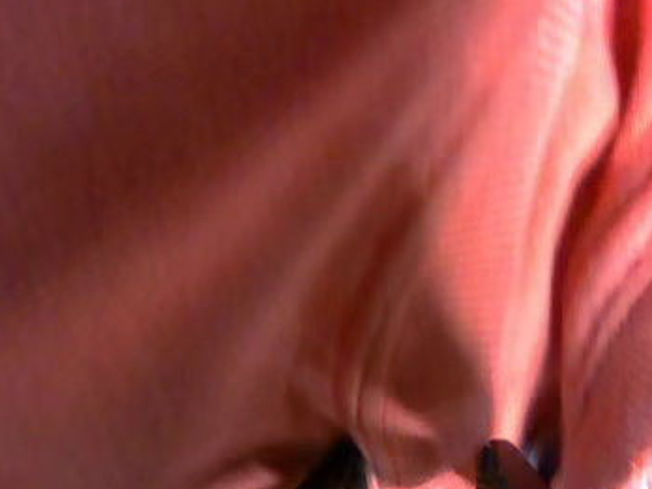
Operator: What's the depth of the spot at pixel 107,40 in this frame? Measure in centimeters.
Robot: Estimated at 8.3 centimeters.
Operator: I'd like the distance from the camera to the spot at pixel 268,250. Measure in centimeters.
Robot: Estimated at 9.9 centimeters.
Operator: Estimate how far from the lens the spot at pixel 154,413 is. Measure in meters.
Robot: It's roughly 0.100 meters from the lens.
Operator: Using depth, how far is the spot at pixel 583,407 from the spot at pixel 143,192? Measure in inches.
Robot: About 3.9 inches.
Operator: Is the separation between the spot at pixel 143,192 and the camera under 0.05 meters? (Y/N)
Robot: N
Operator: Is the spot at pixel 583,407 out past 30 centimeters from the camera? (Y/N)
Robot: N
